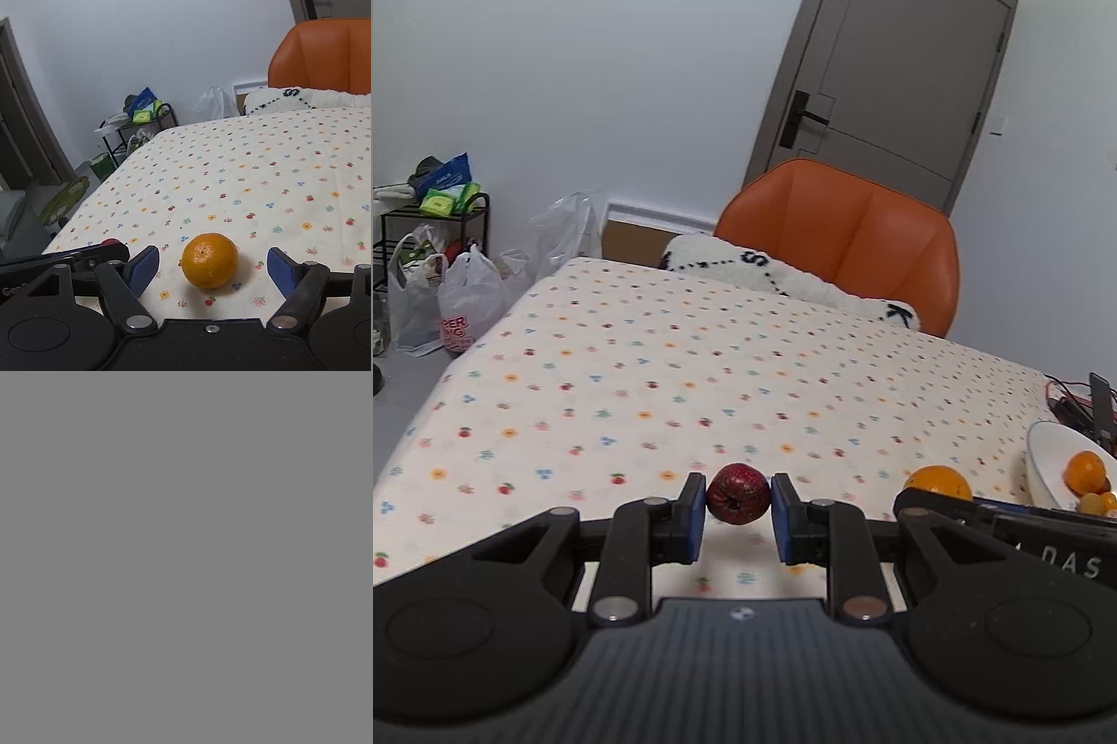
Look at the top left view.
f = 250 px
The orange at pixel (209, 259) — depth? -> About 154 mm.
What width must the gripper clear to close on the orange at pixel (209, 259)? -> Close to 40 mm.
